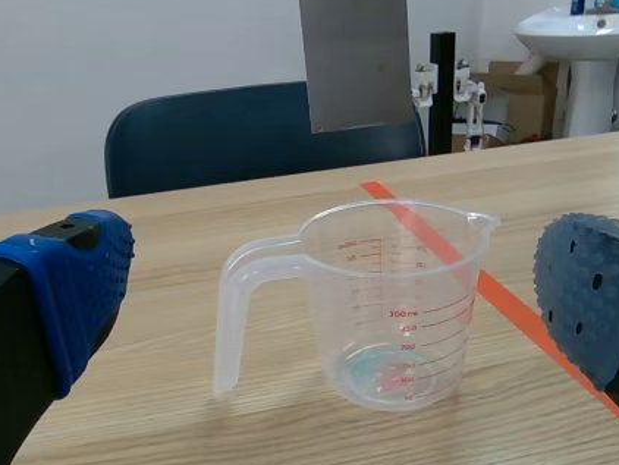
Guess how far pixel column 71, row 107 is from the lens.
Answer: Roughly 50.2 in from the viewpoint.
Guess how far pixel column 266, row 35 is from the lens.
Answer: Roughly 55.6 in from the viewpoint.
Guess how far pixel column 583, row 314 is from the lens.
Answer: Roughly 4.0 in from the viewpoint.
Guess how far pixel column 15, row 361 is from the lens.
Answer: Roughly 3.3 in from the viewpoint.
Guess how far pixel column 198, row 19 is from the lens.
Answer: Roughly 52.4 in from the viewpoint.
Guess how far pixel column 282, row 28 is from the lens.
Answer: Roughly 56.0 in from the viewpoint.
